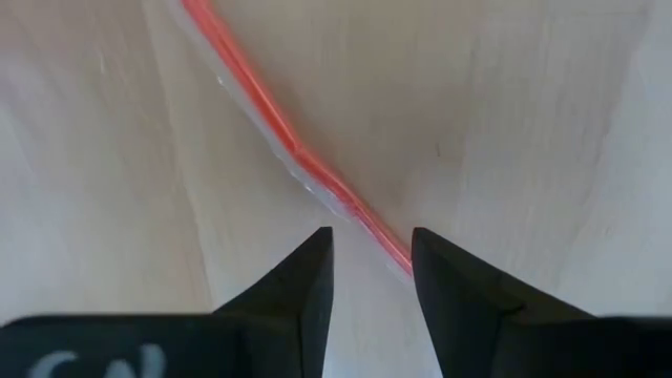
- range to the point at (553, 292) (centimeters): 17.0
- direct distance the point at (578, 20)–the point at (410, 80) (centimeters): 6.2
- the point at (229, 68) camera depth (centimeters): 11.2
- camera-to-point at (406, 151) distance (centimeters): 13.1
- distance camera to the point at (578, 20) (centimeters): 11.7
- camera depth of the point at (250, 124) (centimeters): 12.0
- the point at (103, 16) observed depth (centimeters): 10.2
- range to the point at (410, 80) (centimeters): 12.0
